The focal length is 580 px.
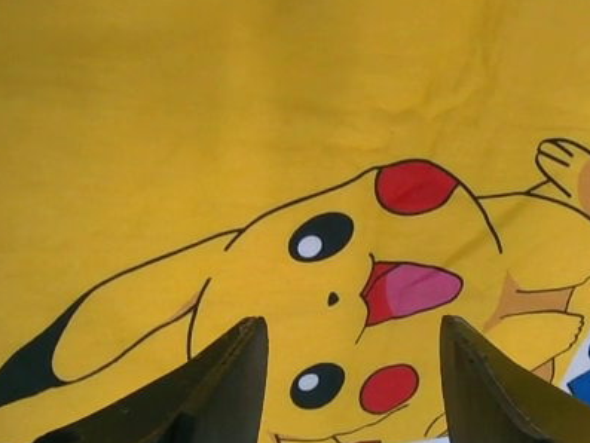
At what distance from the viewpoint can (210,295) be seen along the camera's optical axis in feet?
0.808

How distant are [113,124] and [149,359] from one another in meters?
0.105

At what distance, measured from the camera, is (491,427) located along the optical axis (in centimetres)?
8.8

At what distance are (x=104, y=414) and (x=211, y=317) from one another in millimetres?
164

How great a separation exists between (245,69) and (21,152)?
0.259 ft

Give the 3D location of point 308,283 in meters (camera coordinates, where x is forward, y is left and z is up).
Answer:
(0.256, -0.006, -0.027)

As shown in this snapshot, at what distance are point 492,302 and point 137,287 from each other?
17.6 centimetres

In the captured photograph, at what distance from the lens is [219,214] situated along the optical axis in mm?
230

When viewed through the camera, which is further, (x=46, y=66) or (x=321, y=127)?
(x=321, y=127)

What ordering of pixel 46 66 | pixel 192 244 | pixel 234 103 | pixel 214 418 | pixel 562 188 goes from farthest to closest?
pixel 562 188 → pixel 192 244 → pixel 234 103 → pixel 46 66 → pixel 214 418

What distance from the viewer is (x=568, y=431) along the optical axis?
72mm

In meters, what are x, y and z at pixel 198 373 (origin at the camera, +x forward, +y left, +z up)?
(0.104, 0.017, -0.027)

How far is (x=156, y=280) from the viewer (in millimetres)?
236

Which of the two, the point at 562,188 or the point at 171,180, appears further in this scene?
the point at 562,188

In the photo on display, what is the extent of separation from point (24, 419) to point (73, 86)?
5.76 inches

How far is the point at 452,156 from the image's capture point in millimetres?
244

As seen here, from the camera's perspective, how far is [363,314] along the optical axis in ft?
0.900

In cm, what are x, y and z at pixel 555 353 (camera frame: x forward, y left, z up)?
(33.4, -15.7, -7.9)

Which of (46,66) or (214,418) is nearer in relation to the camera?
(214,418)

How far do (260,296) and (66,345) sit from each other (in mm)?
80

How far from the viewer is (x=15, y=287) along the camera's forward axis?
0.222 meters

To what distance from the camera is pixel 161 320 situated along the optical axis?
24.5 cm

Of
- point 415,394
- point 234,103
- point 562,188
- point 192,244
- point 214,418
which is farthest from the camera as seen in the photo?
point 415,394
